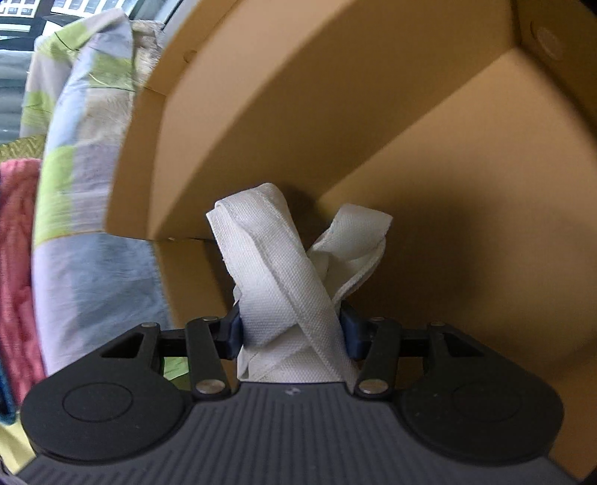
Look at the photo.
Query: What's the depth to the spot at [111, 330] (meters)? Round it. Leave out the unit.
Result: 0.26
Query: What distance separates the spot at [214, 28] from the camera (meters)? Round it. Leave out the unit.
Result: 0.21
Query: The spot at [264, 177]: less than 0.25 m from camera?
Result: yes
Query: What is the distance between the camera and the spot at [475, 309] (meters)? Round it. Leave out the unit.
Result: 0.13
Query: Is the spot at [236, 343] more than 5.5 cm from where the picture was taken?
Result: yes
